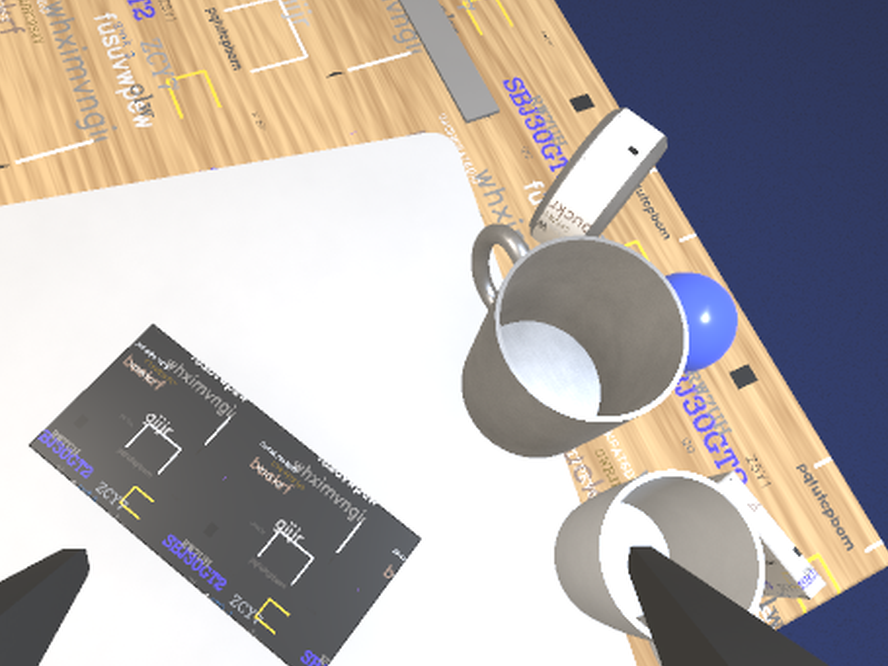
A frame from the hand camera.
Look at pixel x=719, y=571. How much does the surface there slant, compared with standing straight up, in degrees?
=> 2
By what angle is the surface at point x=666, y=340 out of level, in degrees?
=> 90
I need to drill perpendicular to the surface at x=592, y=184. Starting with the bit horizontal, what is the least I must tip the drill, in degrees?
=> 52
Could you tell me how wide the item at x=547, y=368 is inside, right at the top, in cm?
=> 8.3
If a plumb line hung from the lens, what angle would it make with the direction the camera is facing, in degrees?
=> 22
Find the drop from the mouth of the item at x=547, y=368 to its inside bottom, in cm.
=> 9.5
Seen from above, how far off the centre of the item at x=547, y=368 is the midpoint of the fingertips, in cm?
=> 14.1
